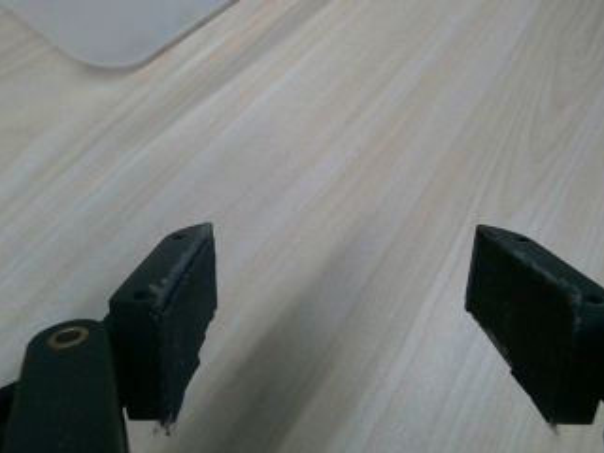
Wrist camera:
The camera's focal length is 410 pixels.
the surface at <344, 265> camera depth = 0.157 metres
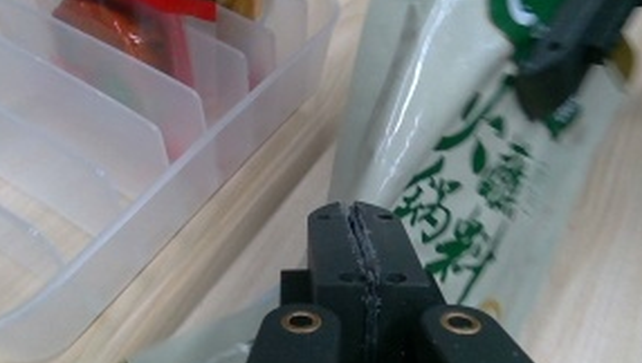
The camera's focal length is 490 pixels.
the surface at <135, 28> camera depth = 0.203 metres
